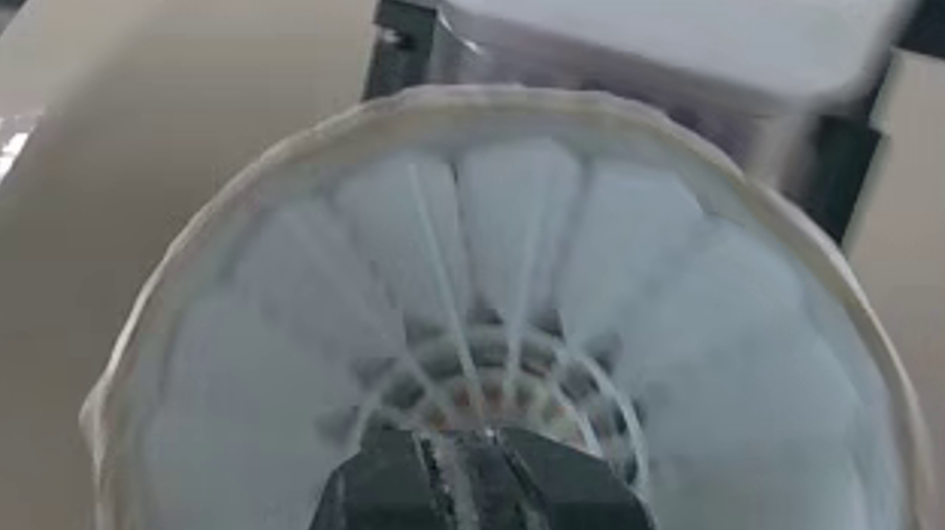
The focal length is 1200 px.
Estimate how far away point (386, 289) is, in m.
0.117
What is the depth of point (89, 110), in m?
0.312
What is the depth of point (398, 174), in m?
0.111
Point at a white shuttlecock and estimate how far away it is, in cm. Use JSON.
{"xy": [455, 258], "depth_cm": 11.6}
